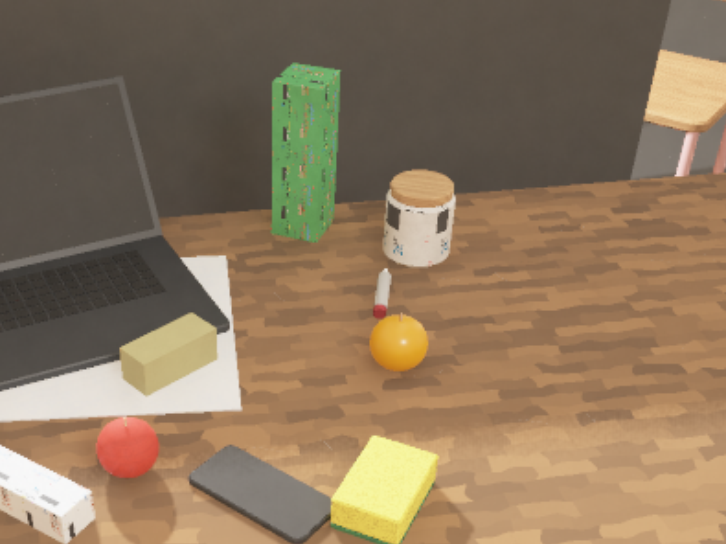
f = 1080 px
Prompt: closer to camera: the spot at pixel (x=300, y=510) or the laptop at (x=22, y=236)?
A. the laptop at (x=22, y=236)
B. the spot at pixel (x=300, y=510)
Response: B. the spot at pixel (x=300, y=510)

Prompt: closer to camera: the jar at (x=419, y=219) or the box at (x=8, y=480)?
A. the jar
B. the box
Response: B. the box

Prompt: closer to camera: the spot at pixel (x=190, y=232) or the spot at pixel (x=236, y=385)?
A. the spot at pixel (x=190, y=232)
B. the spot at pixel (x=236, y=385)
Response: B. the spot at pixel (x=236, y=385)

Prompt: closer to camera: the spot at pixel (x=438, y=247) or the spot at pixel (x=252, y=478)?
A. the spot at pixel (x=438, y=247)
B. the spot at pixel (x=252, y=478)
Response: B. the spot at pixel (x=252, y=478)

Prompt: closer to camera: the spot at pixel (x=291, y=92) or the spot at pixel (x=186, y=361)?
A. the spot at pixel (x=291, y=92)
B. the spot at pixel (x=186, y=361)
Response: B. the spot at pixel (x=186, y=361)

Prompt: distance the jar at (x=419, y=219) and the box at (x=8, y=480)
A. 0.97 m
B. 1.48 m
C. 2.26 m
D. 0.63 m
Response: D. 0.63 m

